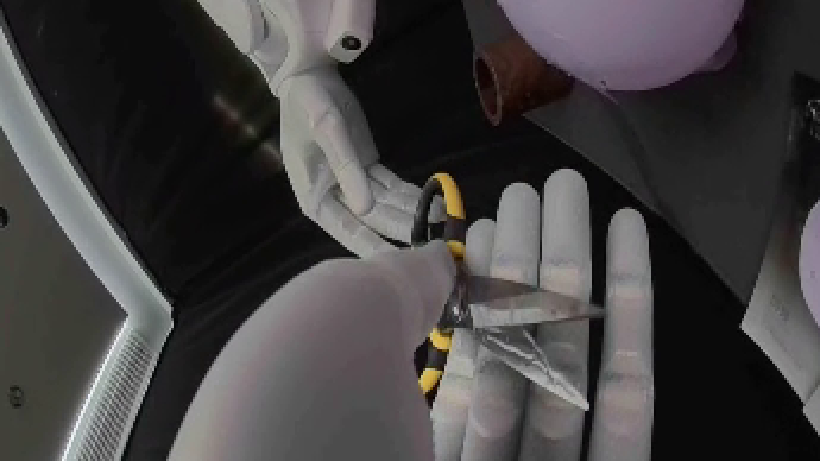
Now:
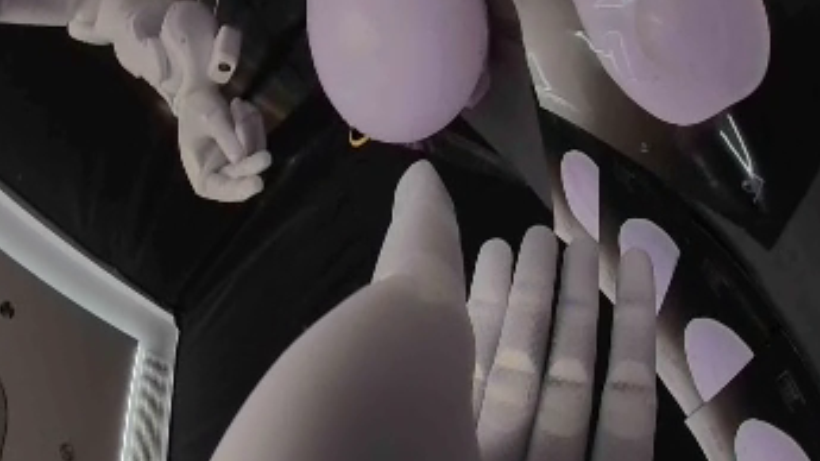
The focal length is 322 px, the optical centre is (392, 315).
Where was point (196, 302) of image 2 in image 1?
[199, 300]
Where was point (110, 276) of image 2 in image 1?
[118, 236]
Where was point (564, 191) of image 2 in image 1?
[798, 257]
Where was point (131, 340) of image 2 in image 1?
[121, 312]
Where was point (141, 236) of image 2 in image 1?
[160, 207]
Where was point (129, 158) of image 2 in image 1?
[169, 117]
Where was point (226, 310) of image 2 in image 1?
[228, 321]
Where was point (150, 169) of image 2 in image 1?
[187, 139]
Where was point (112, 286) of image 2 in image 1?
[118, 246]
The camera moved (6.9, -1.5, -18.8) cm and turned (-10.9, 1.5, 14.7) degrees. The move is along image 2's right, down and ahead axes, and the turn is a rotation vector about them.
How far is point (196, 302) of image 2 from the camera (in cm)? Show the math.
Match in image 1: (199, 300)
Lens distortion: too large to triangulate
Estimated depth ≈ 165.2 cm
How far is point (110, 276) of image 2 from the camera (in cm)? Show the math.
Match in image 1: (118, 236)
Lens distortion: too large to triangulate
Estimated depth ≈ 136.2 cm
